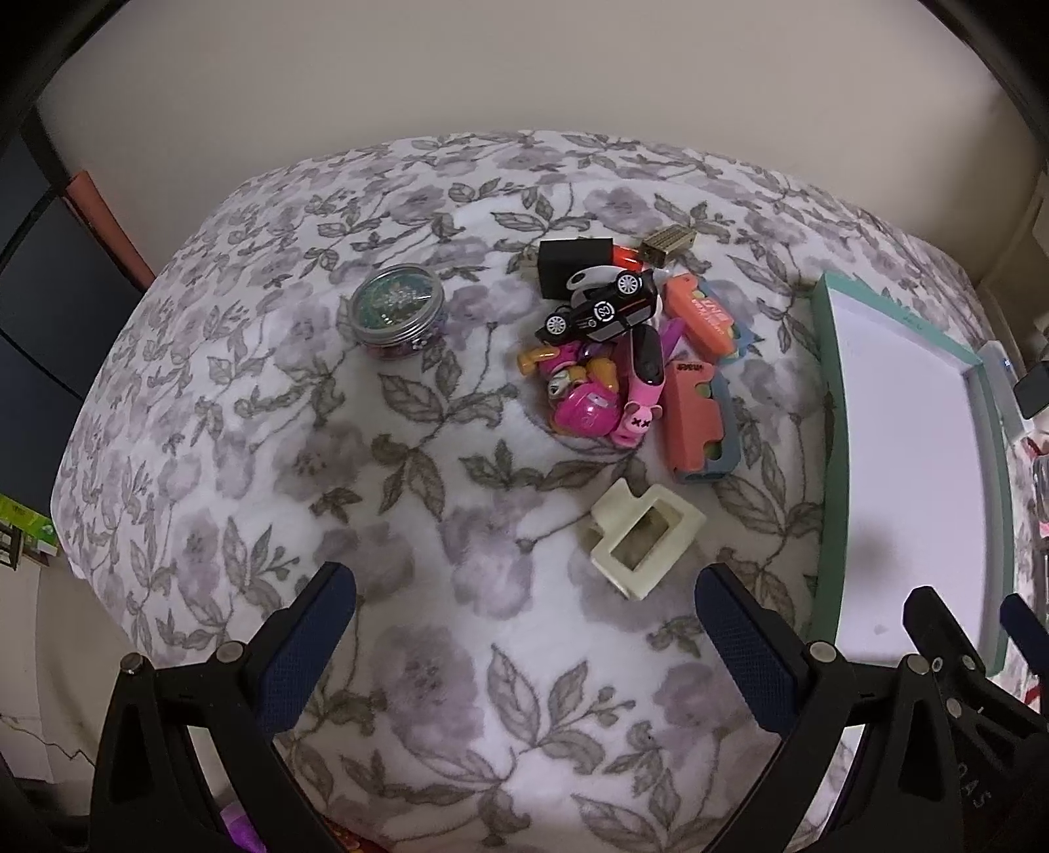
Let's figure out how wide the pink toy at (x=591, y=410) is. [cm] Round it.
Just about 4 centimetres.

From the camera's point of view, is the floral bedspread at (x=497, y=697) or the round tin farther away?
The round tin is further.

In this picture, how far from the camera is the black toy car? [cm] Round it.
It's about 19 centimetres away.

